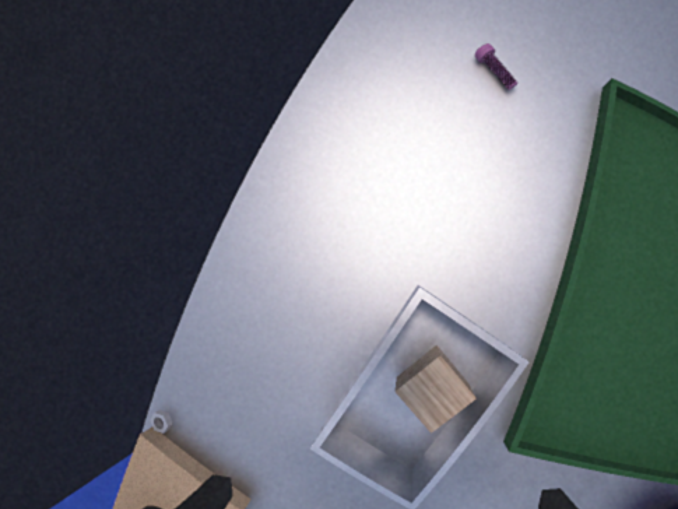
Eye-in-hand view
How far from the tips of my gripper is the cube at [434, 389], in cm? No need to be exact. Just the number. 13
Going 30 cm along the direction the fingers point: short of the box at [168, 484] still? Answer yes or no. No.
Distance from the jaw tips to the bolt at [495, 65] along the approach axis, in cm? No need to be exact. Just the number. 16
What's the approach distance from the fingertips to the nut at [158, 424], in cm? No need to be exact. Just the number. 17
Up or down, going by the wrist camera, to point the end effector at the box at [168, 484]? down
